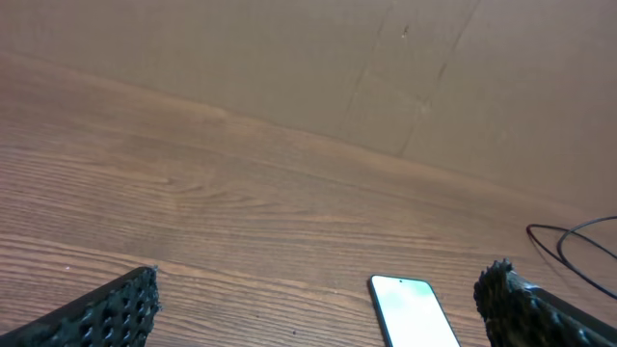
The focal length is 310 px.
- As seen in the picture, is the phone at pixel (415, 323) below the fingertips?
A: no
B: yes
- B: yes
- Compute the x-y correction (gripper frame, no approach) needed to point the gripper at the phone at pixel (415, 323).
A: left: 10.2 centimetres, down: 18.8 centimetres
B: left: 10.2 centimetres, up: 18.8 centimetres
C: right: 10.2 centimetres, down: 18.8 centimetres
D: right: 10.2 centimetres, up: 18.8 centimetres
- C: right: 10.2 centimetres, down: 18.8 centimetres
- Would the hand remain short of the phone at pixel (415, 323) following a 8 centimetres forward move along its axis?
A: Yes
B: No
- A: Yes
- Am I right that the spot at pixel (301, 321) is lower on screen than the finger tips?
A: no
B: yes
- B: yes
